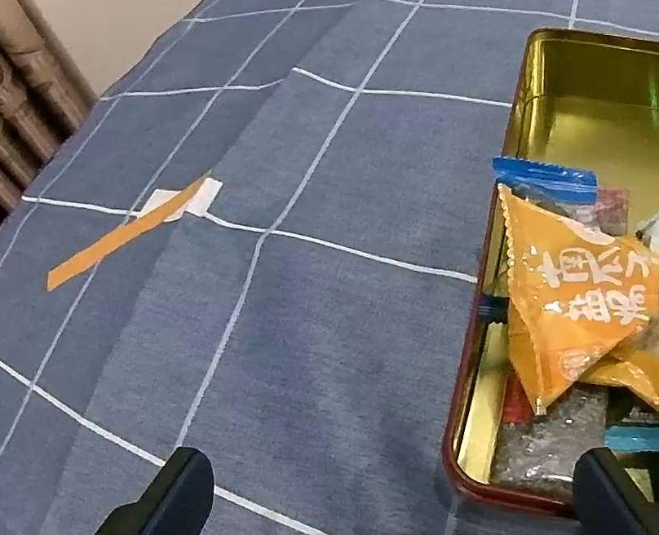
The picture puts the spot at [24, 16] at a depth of 28.3 inches.
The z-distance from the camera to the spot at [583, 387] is 5.7 inches.
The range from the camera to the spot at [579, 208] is 6.5 inches.
